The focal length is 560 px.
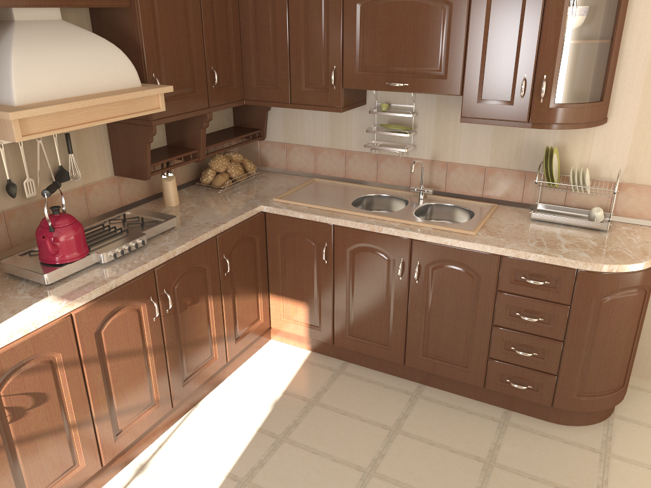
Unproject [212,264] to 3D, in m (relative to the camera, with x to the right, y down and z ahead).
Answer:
(-0.53, 0.10, 2.63)

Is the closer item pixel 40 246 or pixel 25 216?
pixel 40 246

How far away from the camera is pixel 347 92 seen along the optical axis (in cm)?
288

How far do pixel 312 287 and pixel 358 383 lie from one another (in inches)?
21.6

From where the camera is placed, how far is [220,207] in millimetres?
2907

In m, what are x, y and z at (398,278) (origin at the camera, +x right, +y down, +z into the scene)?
(0.35, 0.17, 2.70)

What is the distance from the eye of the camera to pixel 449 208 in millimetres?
2940

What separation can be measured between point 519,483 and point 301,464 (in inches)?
35.1

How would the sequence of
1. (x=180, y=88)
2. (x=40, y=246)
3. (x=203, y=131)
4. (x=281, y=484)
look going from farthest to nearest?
1. (x=203, y=131)
2. (x=180, y=88)
3. (x=281, y=484)
4. (x=40, y=246)

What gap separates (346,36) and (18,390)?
204 centimetres

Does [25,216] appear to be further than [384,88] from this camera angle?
No

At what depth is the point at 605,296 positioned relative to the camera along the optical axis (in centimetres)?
231

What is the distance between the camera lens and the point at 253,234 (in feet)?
9.49

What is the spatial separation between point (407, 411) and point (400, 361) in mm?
268

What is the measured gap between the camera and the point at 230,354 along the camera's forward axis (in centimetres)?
291

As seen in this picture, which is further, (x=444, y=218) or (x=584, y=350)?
(x=444, y=218)

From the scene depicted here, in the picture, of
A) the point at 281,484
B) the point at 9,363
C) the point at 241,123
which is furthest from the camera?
the point at 241,123

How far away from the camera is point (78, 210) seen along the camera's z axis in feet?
8.62

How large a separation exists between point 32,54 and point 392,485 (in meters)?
2.11

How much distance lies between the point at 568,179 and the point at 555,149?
0.19 meters

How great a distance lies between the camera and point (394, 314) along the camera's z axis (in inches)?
110

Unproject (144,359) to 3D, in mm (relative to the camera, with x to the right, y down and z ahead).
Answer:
(-753, 483, 2347)

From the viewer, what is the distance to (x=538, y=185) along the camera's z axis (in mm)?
2825
